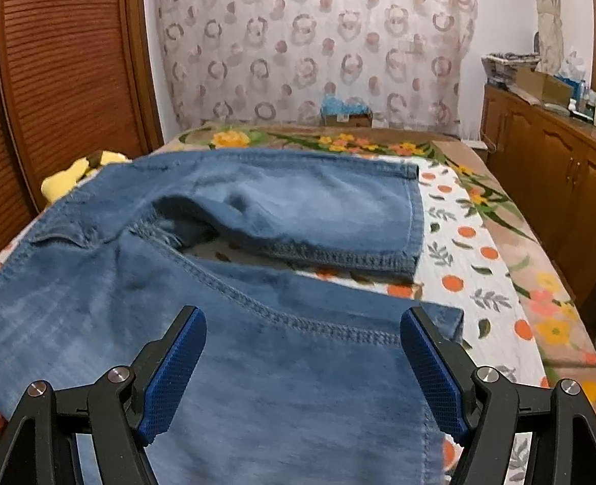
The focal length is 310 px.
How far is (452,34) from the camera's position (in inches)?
60.58

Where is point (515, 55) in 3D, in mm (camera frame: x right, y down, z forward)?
(1288, -1105, 1354)

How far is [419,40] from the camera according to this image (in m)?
1.603

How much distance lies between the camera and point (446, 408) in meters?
0.069

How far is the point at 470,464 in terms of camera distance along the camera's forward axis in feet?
0.145

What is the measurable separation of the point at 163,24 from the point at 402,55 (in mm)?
1600

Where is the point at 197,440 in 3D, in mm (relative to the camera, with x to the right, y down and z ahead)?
(-44, 86, 117)

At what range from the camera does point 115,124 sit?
1.211 m

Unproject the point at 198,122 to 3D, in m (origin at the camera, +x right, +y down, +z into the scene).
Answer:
(-0.698, -0.829, 2.071)

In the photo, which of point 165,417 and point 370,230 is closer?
point 165,417

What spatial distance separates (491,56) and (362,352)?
215.5cm

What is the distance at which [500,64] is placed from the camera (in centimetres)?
142.0

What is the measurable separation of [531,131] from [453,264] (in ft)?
5.087

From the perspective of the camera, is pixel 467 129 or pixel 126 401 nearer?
pixel 126 401

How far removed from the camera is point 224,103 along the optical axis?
1976mm

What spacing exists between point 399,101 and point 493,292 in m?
1.979

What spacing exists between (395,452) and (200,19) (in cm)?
228.2

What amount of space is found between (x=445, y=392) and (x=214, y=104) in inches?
87.80

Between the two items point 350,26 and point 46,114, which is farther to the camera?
point 350,26

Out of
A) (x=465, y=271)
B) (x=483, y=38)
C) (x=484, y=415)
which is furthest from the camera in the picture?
(x=483, y=38)

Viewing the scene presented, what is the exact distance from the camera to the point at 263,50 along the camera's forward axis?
5.783 feet

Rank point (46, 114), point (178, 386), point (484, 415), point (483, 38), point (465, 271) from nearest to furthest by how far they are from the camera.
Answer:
point (484, 415) < point (178, 386) < point (465, 271) < point (46, 114) < point (483, 38)

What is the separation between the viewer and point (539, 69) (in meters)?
1.239
